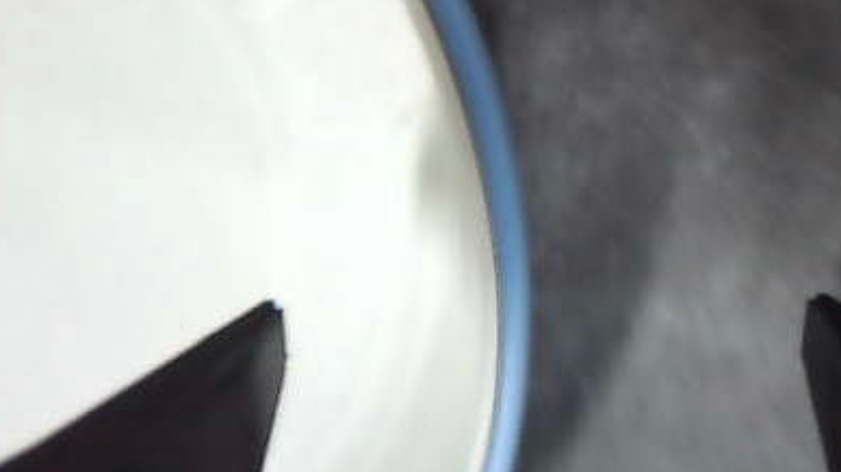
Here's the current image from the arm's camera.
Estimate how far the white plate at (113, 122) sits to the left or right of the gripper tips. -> 69 mm left
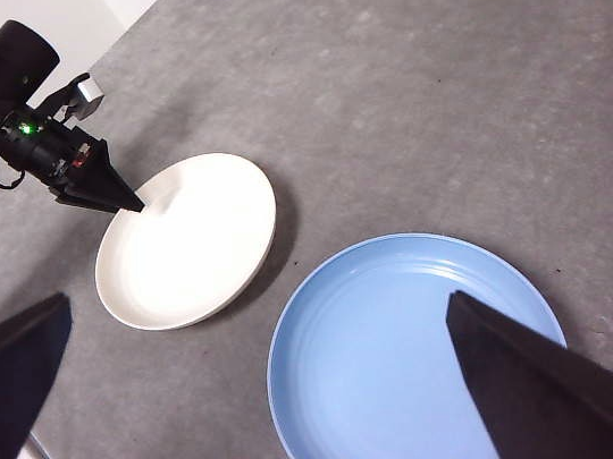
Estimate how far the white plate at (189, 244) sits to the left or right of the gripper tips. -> 70 mm left
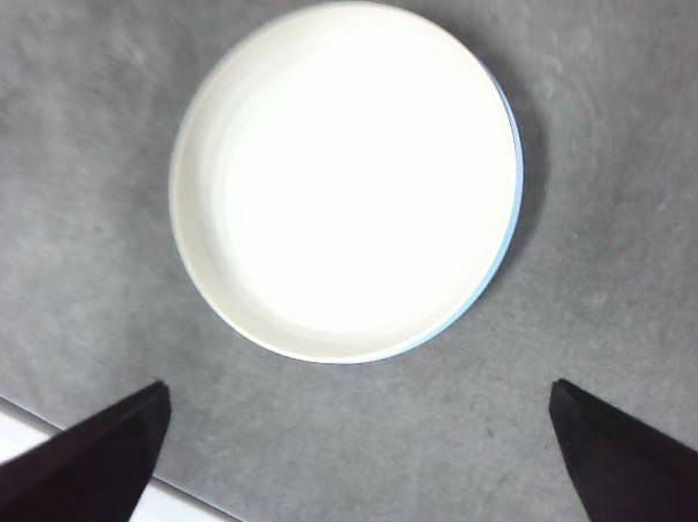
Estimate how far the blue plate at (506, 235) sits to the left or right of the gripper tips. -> 73 mm right
